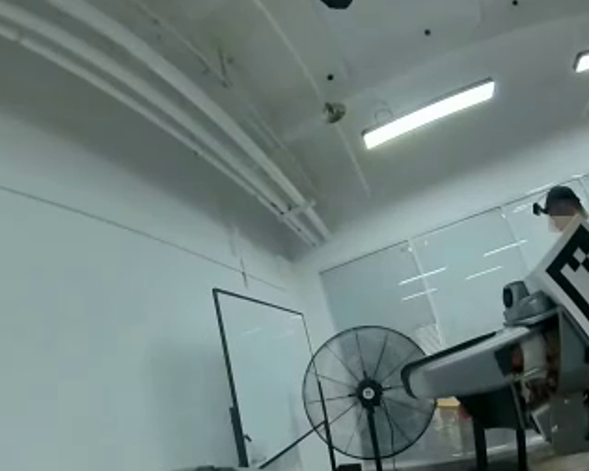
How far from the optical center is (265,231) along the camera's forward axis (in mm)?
3233

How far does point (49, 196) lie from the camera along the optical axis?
3.226ft

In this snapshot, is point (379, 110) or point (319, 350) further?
point (379, 110)

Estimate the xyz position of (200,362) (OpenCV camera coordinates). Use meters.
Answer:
(-0.490, 0.672, 1.342)

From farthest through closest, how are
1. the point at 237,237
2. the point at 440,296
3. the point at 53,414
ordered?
1. the point at 440,296
2. the point at 237,237
3. the point at 53,414

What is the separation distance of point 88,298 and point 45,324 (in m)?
0.230

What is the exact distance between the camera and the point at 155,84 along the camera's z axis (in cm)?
141.6

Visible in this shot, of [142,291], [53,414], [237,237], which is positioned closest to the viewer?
[53,414]

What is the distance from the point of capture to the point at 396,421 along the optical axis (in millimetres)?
1382

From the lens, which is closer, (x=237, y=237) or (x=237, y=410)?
(x=237, y=410)

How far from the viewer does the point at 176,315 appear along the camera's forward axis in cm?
134.8

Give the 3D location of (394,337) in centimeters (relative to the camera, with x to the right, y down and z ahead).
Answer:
(58.2, 54.0, 154.3)

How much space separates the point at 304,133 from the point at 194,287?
77.70 inches

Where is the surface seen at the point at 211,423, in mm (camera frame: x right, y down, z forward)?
(-390, 960, 1181)

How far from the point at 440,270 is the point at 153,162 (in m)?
2.777

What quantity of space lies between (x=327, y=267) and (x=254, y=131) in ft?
5.420

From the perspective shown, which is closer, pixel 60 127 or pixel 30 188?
pixel 30 188

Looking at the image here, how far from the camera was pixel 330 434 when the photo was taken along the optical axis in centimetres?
138.1

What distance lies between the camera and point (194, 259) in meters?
1.759

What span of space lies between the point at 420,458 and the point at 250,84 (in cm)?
394.8

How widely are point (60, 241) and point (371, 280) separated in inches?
112.96

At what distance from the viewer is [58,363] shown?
67.1cm

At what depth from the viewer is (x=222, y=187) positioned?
2.774m
